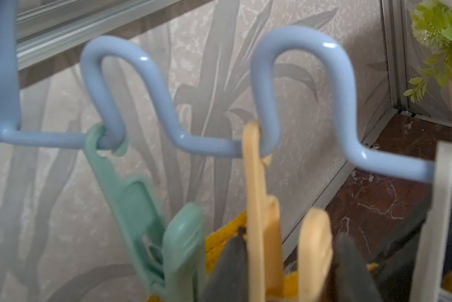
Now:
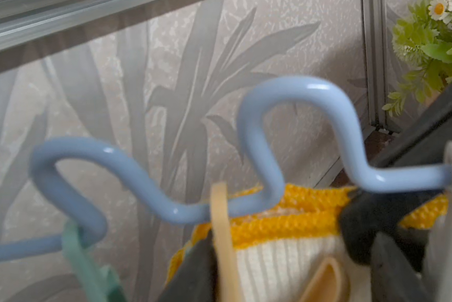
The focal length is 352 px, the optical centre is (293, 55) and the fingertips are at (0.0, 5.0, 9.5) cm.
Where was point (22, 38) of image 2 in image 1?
[53, 51]
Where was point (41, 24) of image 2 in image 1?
[69, 36]
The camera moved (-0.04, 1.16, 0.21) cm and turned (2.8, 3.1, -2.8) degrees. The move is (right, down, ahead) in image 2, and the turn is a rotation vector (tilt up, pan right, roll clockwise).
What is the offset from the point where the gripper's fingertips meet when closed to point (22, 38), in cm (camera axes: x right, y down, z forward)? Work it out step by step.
Same point in image 1: (53, 51)
Lens distortion: small
Without the rotation = (53, 51) rotated by (-2.8, -3.1, 2.8) degrees = (24, 56)
Shift in y = 56 − 38 = 18 px
Pixels from centre = 56 − 55 = 1 px
Depth = (focal length × move down − pixels from centre × move ahead) / shift = (352 × 1.16 − 1 × 0.21) / 18 = (408.32 − 0.21) / 18 = 408.11 / 18 = 22.7 cm
Right of the camera = (x − centre x) × depth / focal length = (22 − 293) × 22.7 / 352 = -17.5 cm
Down from the camera = (y − centre y) × depth / focal length = (38 − 55) × 22.7 / 352 = -1.1 cm
From the fingertips = (right, down, depth) − fingertips = (-17.5, -1.1, 22.7) − (0.0, 5.0, 9.5) = (-17.5, -6.1, 13.2) cm
Would the fingertips close on that exact spot? no
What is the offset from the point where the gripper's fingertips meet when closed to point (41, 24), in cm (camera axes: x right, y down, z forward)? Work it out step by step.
Same point in image 1: (69, 36)
Lens distortion: small
Without the rotation = (69, 36) rotated by (-2.8, -3.1, 2.8) degrees = (43, 41)
Shift in y = 41 − 24 = 17 px
Pixels from centre = 41 − 55 = -14 px
Depth = (focal length × move down − pixels from centre × move ahead) / shift = (352 × 1.16 − (-14) × 0.21) / 17 = (408.32 − (-2.94)) / 17 = 411.26 / 17 = 24.2 cm
Right of the camera = (x − centre x) × depth / focal length = (41 − 293) × 24.2 / 352 = -17.3 cm
Down from the camera = (y − centre y) × depth / focal length = (24 − 55) × 24.2 / 352 = -2.1 cm
From the fingertips = (right, down, depth) − fingertips = (-17.3, -2.1, 24.2) − (0.0, 5.0, 9.5) = (-17.3, -7.1, 14.7) cm
Would the fingertips close on that exact spot? no
